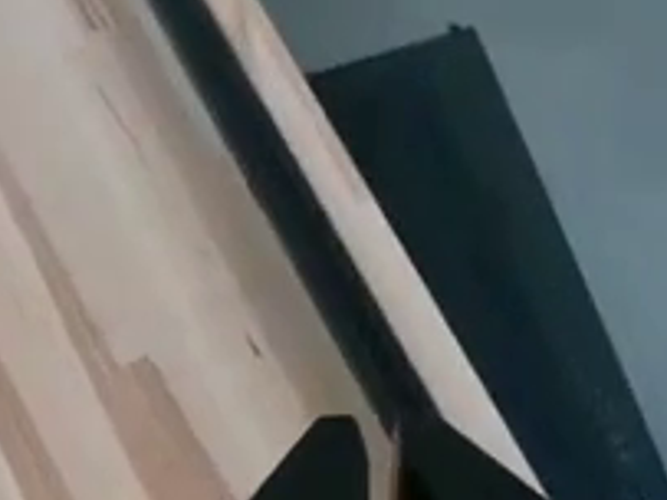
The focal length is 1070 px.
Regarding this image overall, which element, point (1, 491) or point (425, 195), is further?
point (425, 195)

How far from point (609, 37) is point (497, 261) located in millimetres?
808

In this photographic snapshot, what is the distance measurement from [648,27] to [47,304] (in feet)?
4.073

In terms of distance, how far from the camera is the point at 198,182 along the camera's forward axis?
0.462m

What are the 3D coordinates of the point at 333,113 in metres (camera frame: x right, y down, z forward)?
(-0.001, -0.104, 0.815)

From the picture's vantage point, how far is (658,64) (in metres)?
1.486

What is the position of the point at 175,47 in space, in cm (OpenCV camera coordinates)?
(-7.2, -9.2, 48.1)

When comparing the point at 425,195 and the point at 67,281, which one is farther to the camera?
the point at 425,195

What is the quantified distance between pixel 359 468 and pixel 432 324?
13.97 inches

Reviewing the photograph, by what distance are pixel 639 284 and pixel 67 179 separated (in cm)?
105.4

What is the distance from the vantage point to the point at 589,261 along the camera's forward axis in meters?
1.387

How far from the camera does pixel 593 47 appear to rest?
148.7 cm

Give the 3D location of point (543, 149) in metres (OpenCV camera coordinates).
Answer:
(0.276, -0.132, 1.433)

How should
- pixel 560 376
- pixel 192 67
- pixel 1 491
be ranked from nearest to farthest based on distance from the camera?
1. pixel 1 491
2. pixel 192 67
3. pixel 560 376

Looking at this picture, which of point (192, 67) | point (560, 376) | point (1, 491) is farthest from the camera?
point (560, 376)

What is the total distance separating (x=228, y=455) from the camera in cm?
42.6

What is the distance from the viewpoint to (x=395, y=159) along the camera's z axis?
806 millimetres

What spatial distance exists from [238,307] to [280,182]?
0.057 meters

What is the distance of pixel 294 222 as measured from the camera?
453 mm

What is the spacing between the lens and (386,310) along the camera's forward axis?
17.29 inches

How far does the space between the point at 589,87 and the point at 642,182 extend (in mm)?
150

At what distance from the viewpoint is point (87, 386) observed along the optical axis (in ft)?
1.414

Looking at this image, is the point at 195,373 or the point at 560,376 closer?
the point at 195,373
